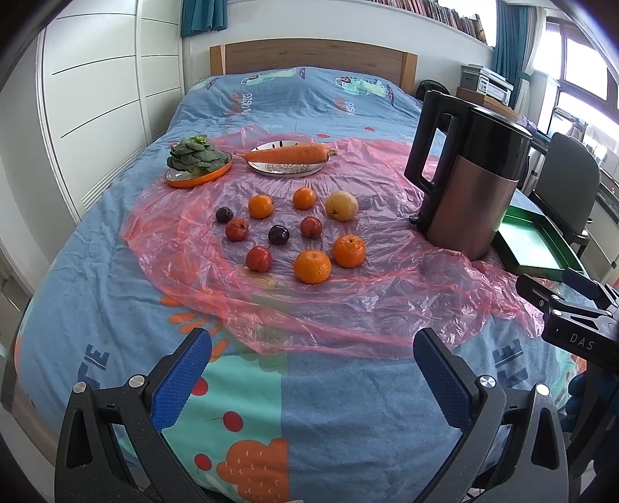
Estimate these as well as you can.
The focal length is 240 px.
**Work out how far the pink plastic sheet seen at [409, 285] is from the camera's viewpoint. Report lengths in cm. Reply in plain English.**
It's roughly 28.7 cm from the lens.

**The yellow pear seen at [340, 205]: how wide? Report lengths in cm. Reply in plain English.**
About 5.1 cm, judging by the image.

**How much distance lies between the pink plastic sheet seen at [409, 285] and the carrot seen at [306, 152], point to point? Report lengths in cm. Reply in plain English.**
They're about 36.6 cm apart.

**I'd like to know the distance between the plate seen at [269, 170] and the yellow pear seen at [340, 205]. Report lengths in cm. Reply in plain English.**
Just about 21.5 cm.

